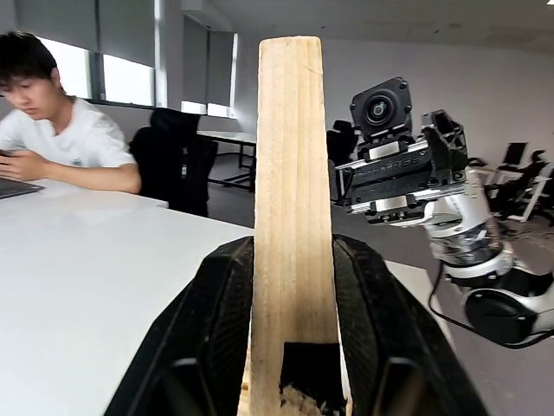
In camera coordinates, the point at (248, 253) has a depth of 86 millimeters.
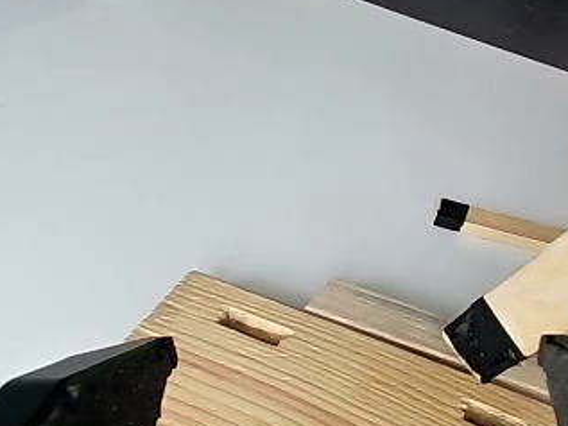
In camera coordinates, the point at (357, 246) has a depth of 387 millimeters.
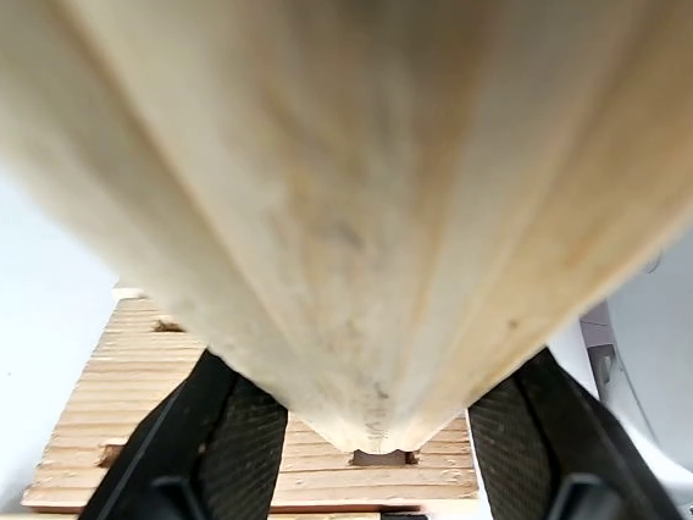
In camera coordinates, the point at (81, 101) has a depth of 37 millimeters.
